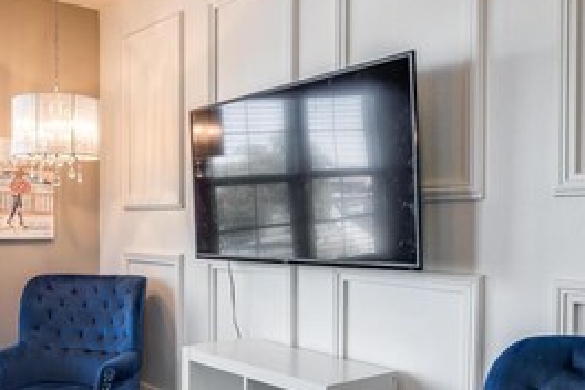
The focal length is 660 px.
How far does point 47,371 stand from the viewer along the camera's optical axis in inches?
134

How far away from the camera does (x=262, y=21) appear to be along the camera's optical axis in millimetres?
3121

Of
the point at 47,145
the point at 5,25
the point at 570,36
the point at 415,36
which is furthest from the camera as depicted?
the point at 5,25

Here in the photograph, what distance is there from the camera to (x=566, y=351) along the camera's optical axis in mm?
1947

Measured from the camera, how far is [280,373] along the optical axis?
2403 mm

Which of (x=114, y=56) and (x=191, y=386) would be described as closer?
(x=191, y=386)

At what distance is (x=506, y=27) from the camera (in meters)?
2.32

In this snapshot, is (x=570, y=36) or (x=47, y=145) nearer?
(x=570, y=36)

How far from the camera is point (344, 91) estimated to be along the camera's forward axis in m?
2.49

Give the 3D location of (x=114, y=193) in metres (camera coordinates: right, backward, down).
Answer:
(-1.13, -4.00, -0.01)

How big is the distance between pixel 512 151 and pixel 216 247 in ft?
4.48

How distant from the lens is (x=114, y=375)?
2950mm

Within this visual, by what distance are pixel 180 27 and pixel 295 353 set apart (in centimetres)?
184

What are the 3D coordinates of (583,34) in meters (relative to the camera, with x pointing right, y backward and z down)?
(0.82, -2.15, -0.46)

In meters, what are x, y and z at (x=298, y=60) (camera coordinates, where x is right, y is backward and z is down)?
(0.00, -2.96, -0.58)

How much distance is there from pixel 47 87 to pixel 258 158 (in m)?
1.79

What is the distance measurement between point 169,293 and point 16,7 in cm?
194

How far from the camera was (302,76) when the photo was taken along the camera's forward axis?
2938 mm

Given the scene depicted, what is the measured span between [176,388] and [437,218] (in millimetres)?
1833

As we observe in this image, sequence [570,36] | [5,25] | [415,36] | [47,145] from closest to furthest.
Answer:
[570,36]
[415,36]
[47,145]
[5,25]

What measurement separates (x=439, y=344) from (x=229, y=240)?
104cm

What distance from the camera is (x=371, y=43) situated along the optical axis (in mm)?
2697

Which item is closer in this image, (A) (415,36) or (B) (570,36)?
(B) (570,36)
